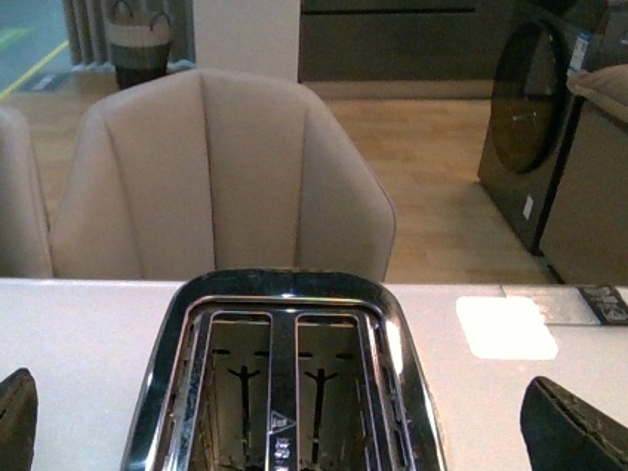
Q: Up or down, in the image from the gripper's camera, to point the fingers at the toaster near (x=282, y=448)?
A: down
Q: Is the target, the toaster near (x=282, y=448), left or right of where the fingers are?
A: right
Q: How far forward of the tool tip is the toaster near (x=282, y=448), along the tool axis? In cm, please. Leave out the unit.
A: 12.6
